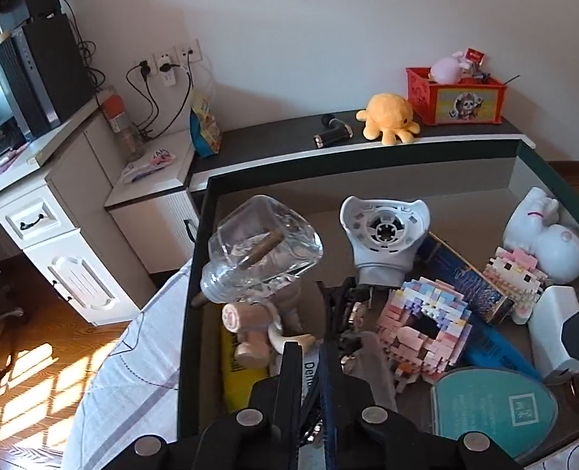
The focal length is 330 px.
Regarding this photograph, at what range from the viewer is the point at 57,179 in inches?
28.68

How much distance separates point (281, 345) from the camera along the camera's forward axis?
15.4 cm

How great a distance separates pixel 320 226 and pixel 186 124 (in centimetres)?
106.6

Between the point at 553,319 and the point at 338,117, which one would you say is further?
the point at 338,117

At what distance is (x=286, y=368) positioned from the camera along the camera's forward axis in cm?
9.1

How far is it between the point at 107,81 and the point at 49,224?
0.59m

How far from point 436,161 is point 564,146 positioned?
174.7 cm

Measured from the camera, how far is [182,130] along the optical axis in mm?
1162

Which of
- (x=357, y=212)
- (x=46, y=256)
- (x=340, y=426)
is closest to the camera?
(x=340, y=426)

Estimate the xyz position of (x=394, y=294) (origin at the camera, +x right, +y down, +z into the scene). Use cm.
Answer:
(5.8, 3.2, 17.4)

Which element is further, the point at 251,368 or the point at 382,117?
the point at 382,117

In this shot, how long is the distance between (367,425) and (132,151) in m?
1.24

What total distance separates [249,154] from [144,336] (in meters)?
0.88

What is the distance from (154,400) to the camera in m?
0.18

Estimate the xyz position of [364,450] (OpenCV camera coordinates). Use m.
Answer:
(0.016, 0.047, 0.060)

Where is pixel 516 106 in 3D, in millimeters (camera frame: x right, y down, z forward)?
(1003, -613, 1154)

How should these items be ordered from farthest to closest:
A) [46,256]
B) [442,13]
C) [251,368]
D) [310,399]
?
[442,13], [46,256], [251,368], [310,399]

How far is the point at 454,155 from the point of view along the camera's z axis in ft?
0.81

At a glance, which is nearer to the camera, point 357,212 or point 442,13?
point 357,212

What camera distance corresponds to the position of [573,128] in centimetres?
119.6

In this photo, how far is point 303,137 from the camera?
1.05 m

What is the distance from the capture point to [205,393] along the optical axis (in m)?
0.15

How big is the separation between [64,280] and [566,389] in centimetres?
124.0
